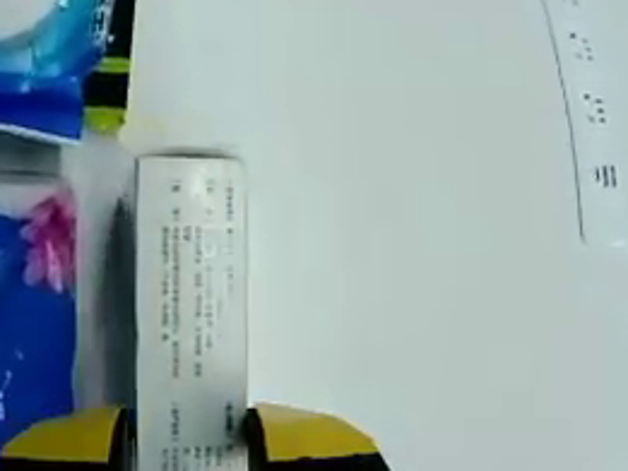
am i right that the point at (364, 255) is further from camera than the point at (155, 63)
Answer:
Yes.
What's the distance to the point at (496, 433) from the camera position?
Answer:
Approximately 231 millimeters.
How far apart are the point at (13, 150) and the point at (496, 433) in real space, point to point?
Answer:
Approximately 251 millimeters.
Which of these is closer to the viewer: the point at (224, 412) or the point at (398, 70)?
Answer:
The point at (224, 412).
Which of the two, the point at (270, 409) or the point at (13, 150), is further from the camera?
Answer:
The point at (13, 150).
